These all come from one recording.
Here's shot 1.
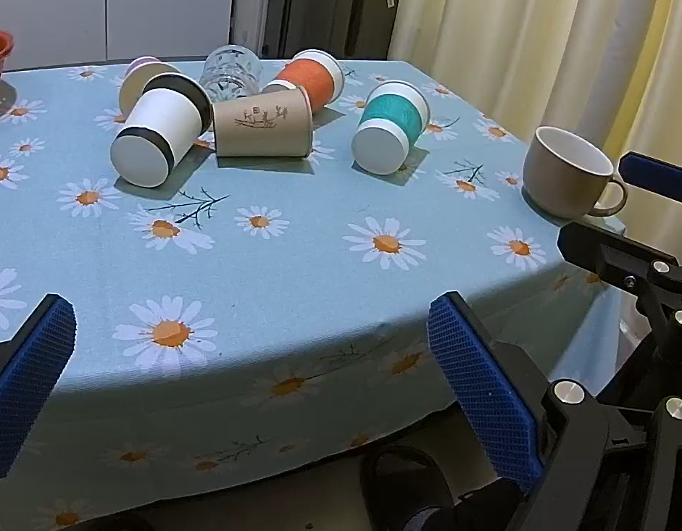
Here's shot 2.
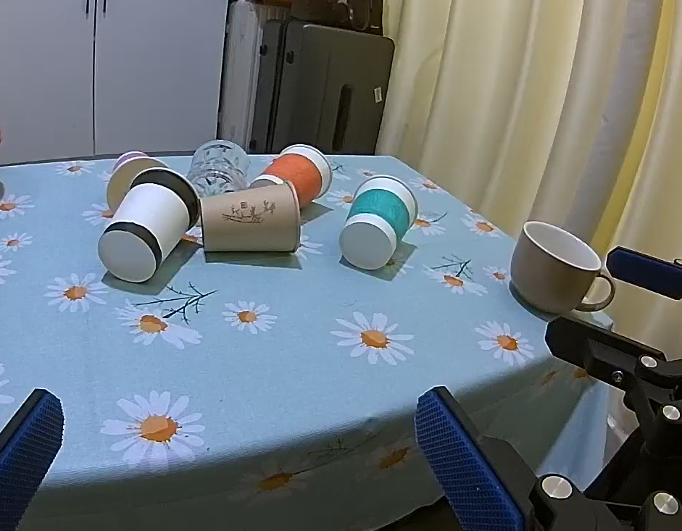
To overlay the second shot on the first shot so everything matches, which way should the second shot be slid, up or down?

Up.

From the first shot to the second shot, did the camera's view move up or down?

Up.

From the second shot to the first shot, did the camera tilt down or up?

Down.

